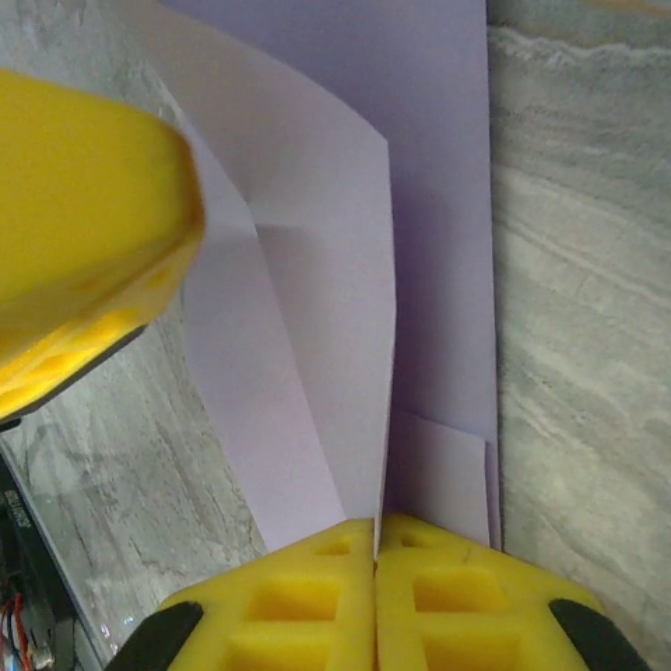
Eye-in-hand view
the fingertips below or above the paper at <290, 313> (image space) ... below
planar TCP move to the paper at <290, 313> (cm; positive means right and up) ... (-1.7, +2.9)
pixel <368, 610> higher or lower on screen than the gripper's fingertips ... lower
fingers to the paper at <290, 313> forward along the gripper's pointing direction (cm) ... 3.2
